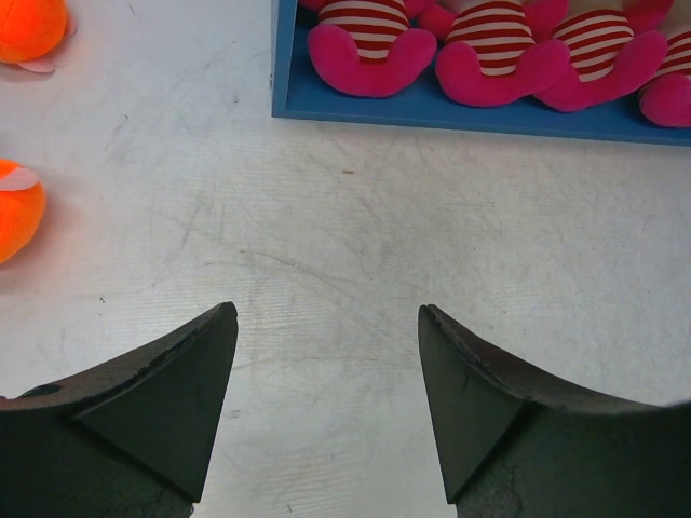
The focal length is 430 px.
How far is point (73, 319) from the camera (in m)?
0.321
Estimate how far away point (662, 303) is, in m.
0.427
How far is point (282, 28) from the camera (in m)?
0.294
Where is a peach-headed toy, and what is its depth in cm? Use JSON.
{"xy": [23, 194], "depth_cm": 29.9}
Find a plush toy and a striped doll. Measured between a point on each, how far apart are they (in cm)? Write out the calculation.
Plush toy: pixel (368, 53), depth ≈ 35.5 cm
Striped doll: pixel (492, 64), depth ≈ 37.7 cm
Gap in the image plane ≈ 11.3 cm
Depth gap = 37.7 - 35.5 = 2.2 cm
Total distance = √(gap in the image plane² + depth gap²) = √(11.3² + 2.2²) = 11.5 cm
